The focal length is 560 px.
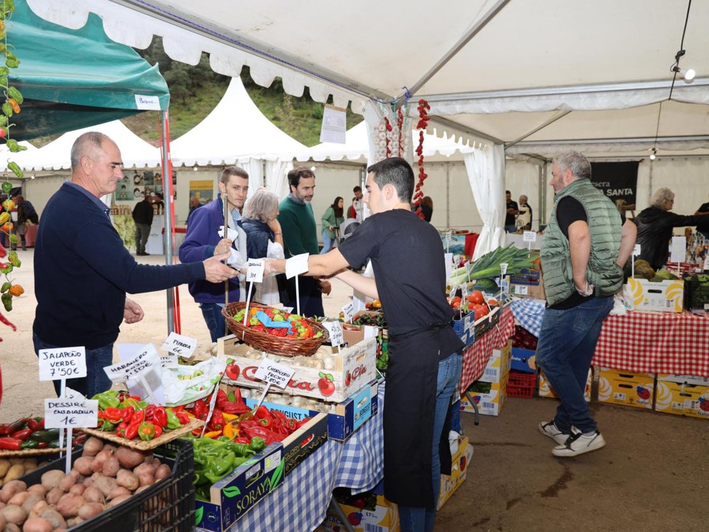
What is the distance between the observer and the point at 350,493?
8.91ft

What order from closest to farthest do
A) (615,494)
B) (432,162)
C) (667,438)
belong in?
(615,494), (667,438), (432,162)

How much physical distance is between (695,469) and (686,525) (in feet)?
2.67

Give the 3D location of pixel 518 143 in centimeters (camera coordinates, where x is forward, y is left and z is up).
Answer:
(961, -280, 209)

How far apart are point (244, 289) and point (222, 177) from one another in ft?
2.67

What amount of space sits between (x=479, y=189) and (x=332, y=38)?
6433 mm

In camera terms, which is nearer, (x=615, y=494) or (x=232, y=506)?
(x=232, y=506)

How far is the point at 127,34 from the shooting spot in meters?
2.69

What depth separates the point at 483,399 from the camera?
184 inches

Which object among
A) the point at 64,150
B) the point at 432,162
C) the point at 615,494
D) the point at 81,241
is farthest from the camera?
the point at 432,162

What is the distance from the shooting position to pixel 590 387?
5.13m

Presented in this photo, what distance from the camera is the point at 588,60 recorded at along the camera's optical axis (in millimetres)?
4544

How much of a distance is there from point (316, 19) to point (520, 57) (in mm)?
1893

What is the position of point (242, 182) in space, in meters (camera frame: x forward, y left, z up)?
(3.70, 0.74, 0.55)

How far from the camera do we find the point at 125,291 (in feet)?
7.39

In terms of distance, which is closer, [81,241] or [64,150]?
[81,241]

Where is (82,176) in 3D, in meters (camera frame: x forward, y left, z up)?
(2.27, 1.11, 0.36)

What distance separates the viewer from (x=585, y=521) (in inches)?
123

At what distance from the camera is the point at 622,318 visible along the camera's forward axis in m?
4.67

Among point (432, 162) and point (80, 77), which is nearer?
point (80, 77)

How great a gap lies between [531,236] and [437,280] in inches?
150

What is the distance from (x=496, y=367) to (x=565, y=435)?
2.38 ft

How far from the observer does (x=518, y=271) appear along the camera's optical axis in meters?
5.09
